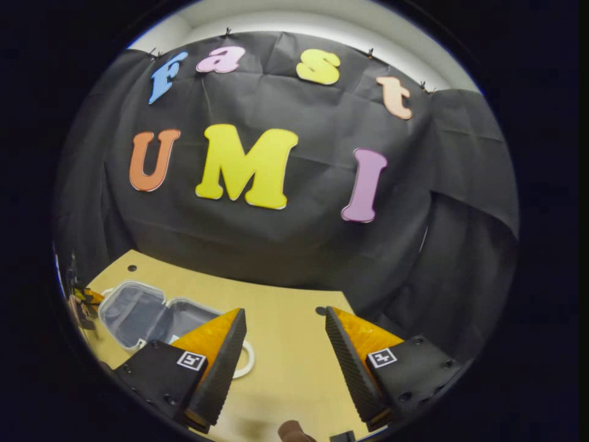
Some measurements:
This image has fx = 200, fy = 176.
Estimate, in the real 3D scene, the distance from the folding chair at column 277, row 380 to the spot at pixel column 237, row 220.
I don't see any folding chair in this image.

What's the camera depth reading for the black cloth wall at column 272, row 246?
Around 30.1 inches.

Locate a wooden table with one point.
column 290, row 368

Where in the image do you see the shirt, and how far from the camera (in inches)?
I can't spot any shirt.

